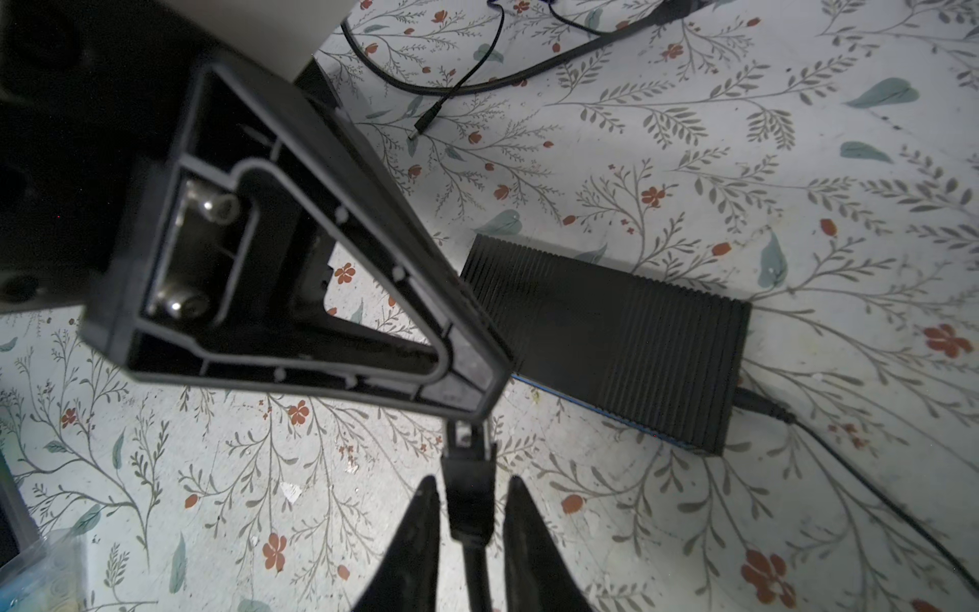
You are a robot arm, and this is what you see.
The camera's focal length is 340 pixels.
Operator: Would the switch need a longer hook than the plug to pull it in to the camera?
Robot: yes
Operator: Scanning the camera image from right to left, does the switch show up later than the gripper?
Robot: no
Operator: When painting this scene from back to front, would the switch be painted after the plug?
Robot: no
